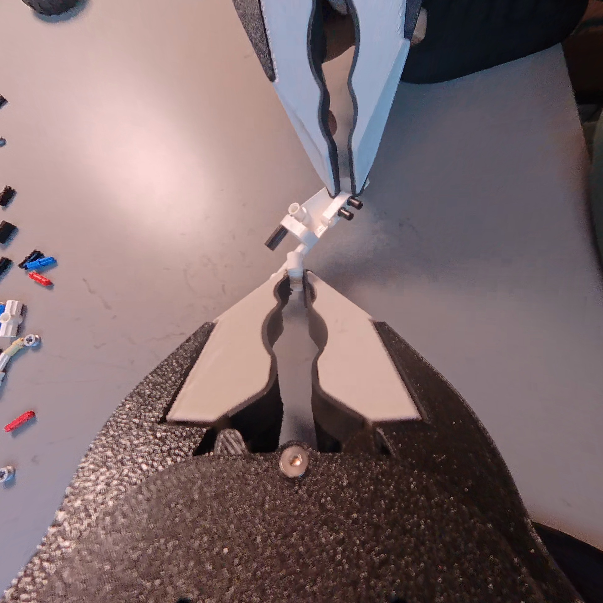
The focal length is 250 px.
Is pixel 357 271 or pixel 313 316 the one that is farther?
pixel 357 271

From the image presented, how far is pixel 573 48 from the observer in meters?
0.277

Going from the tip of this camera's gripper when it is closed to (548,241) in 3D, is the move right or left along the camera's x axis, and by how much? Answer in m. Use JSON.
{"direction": "right", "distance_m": 0.168}

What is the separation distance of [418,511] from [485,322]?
0.498 ft

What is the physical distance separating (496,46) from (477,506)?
0.312 meters

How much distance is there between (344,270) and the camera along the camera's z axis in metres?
0.174

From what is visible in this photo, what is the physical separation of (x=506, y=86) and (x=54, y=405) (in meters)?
0.406

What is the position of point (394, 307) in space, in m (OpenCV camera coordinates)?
(0.061, 0.004, 0.166)

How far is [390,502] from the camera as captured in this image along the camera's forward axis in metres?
0.046

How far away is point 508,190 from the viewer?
18.4cm

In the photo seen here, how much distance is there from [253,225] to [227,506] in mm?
169

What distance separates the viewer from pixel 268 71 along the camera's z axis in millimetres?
127

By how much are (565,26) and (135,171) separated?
14.51 inches

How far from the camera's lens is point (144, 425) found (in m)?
0.062

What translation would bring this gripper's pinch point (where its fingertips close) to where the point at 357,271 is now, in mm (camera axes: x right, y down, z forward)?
(39, -6, 21)

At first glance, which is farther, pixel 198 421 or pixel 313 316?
pixel 313 316

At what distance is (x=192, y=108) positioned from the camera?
21.7cm

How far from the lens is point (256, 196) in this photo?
0.192m

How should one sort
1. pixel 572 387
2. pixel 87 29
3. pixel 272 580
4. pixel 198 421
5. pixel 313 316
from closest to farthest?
pixel 272 580 → pixel 198 421 → pixel 313 316 → pixel 572 387 → pixel 87 29

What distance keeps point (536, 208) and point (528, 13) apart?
16.4 centimetres

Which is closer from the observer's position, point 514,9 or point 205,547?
point 205,547

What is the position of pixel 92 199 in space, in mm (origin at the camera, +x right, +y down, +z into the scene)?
(-163, -79, 197)

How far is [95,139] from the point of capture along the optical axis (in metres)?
0.212

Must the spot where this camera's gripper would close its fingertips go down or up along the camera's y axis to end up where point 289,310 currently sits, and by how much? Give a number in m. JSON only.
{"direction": "down", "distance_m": 0.021}

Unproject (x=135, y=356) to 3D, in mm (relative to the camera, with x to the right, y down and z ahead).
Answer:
(-108, 36, 164)

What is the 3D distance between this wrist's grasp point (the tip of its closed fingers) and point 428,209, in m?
0.110

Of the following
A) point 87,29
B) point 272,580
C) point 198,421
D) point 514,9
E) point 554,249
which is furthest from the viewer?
point 87,29
